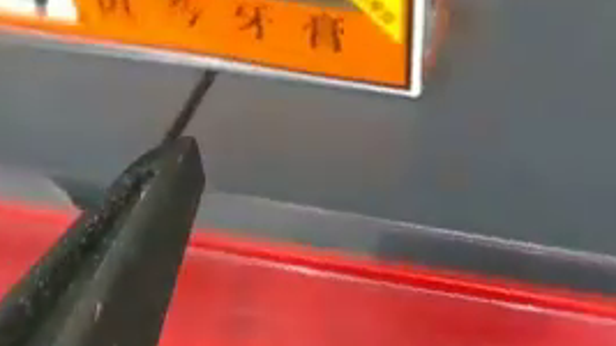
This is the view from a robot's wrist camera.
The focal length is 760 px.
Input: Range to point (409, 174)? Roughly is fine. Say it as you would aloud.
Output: Eight inches.
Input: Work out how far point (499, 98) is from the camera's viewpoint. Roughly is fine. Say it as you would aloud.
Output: Nine inches.
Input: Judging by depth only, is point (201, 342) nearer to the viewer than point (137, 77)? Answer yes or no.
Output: Yes.
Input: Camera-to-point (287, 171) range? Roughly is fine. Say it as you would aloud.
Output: Eight inches.
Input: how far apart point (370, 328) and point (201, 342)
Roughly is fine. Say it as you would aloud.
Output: Two inches.
